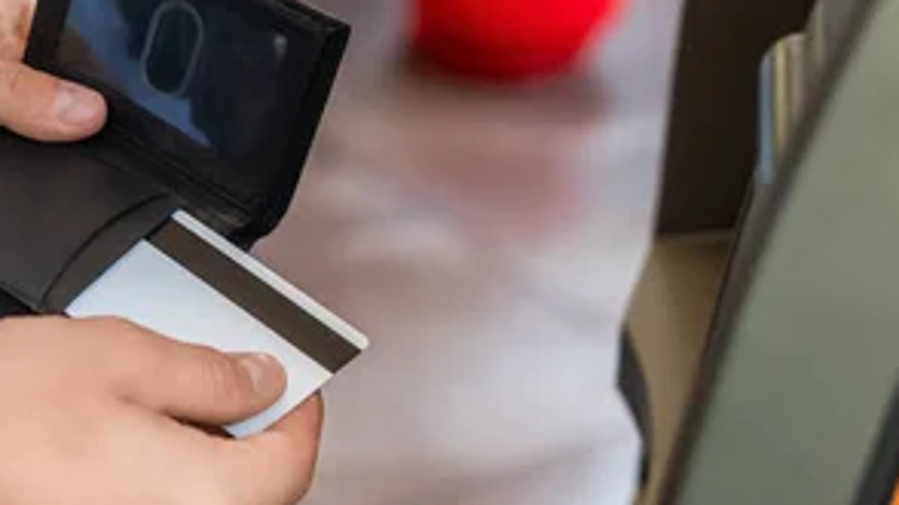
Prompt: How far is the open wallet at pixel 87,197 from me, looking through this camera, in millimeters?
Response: approximately 1134 millimeters

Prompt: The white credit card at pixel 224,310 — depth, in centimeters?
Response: approximately 110.2 centimeters

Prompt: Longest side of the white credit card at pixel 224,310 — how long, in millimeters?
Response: approximately 84 millimeters

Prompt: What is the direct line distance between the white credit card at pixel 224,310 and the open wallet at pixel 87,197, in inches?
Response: approximately 2.7 inches

